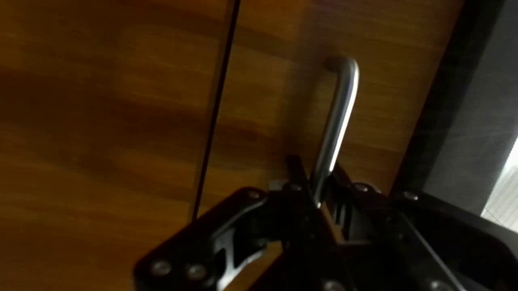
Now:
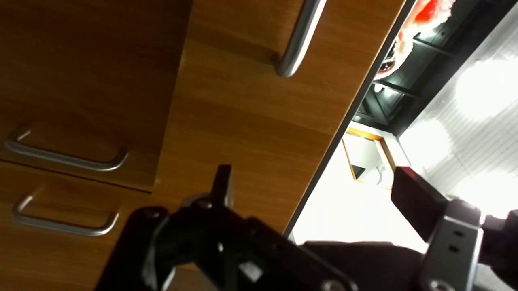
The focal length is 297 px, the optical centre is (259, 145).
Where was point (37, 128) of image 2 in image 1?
out of view
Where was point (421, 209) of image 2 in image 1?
on the gripper
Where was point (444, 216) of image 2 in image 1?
on the gripper
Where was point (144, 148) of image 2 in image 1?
out of view
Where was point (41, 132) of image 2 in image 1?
out of view
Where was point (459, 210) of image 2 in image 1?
on the gripper
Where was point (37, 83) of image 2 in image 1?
out of view
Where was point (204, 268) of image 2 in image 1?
on the gripper
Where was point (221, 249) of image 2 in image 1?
on the gripper
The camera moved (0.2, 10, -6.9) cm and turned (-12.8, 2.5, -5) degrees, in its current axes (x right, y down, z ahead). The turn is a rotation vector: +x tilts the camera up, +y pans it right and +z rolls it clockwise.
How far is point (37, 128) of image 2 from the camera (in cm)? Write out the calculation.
Same point in image 1: out of view, so can't triangulate
Depth ≈ 29.6 cm
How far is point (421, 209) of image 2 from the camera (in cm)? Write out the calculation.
Same point in image 1: it moves with the camera, so can't triangulate
Depth ≈ 13.4 cm
